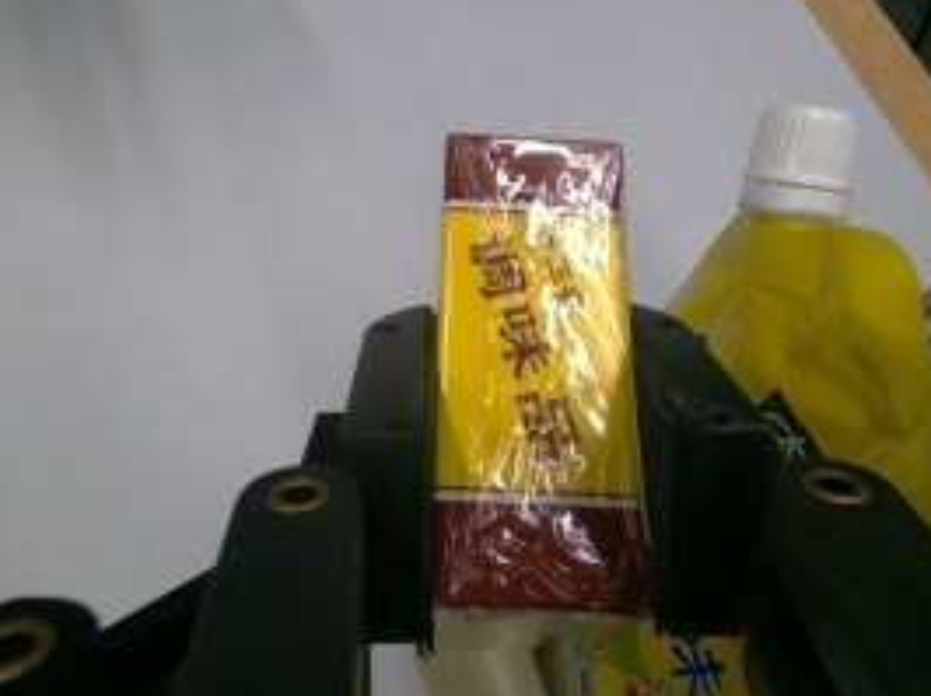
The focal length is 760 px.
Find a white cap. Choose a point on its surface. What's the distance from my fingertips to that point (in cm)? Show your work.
Where the fingertips would meet: at (514, 359), depth ≈ 11.2 cm
White cap: at (803, 162), depth ≈ 14.6 cm
Forward = object depth - fingertip depth = 14.6 - 11.2 = 3.4 cm
Right of the fingertips ≈ 5.8 cm
Down from the fingertips ≈ -3.6 cm
Distance = √(forward² + right² + down²) = √(3.4² + 5.8² + (-3.6)²) = 7.6 cm
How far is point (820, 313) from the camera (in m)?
0.14
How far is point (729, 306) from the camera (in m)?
0.17
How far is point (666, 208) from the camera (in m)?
0.38
